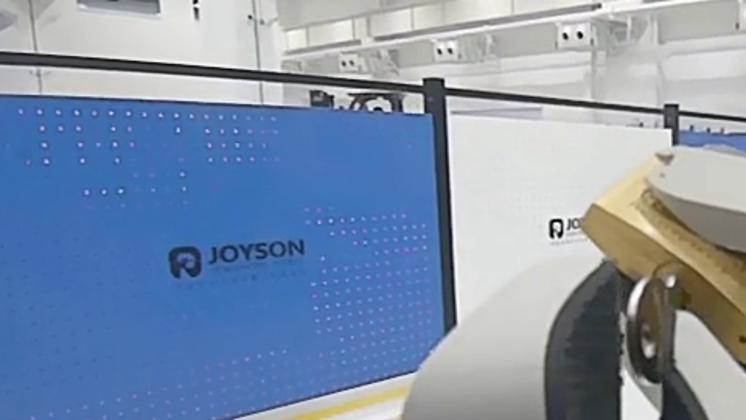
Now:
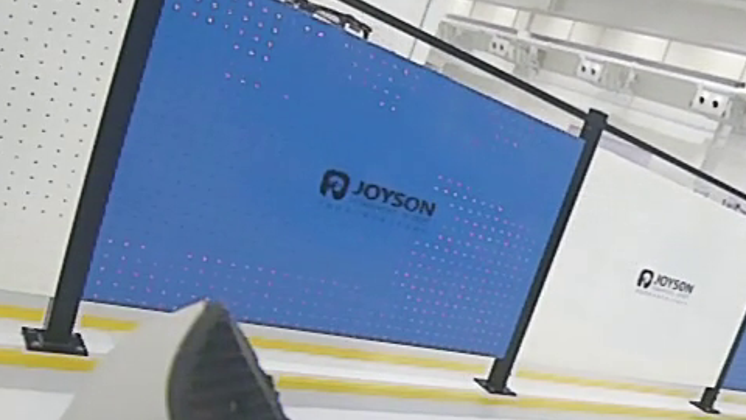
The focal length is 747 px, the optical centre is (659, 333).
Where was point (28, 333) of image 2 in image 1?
out of view
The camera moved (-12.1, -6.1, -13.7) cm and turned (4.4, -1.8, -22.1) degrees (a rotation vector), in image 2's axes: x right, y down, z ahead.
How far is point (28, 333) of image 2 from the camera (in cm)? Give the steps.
Match in image 1: out of view, so can't triangulate
Depth by eye: about 188.0 cm
